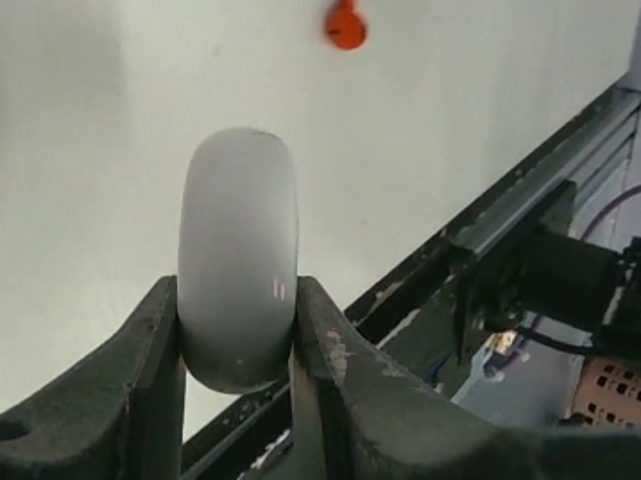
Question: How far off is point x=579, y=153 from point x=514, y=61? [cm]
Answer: 21.3cm.

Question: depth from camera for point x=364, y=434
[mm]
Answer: 72mm.

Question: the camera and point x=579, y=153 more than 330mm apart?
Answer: Yes.

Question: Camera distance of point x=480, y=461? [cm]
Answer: 4.3cm.

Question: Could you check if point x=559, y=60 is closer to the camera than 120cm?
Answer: Yes.

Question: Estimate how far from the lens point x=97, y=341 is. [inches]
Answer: 8.7in.

